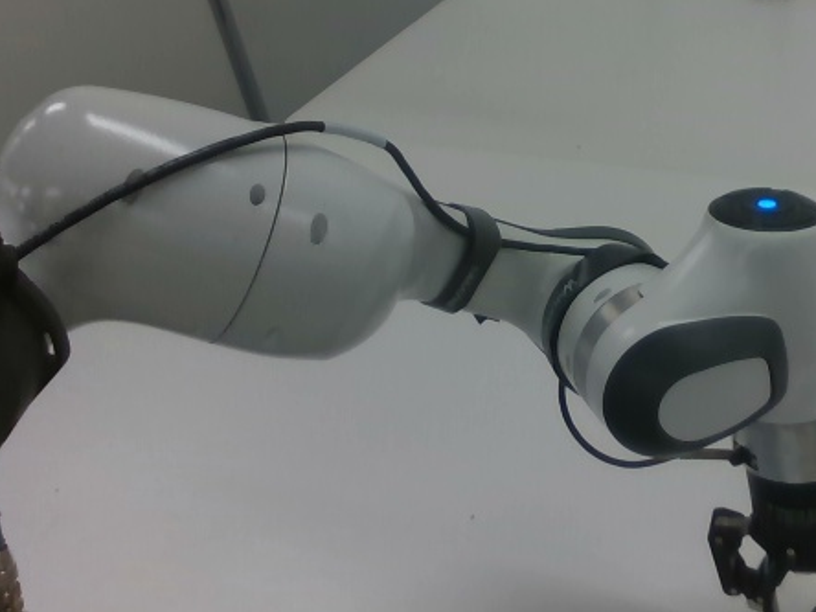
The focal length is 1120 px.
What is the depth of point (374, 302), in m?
0.540
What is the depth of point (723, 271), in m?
0.632
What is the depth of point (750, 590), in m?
0.797
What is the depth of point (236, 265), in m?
0.501
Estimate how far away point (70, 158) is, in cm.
47.6
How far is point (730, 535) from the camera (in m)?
0.784
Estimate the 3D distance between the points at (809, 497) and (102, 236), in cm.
45.7
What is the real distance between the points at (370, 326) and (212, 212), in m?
0.102
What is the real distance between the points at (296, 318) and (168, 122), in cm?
10.6
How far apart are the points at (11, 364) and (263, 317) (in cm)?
10.7
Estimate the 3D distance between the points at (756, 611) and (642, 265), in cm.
29.8
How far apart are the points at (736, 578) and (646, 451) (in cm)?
20.5
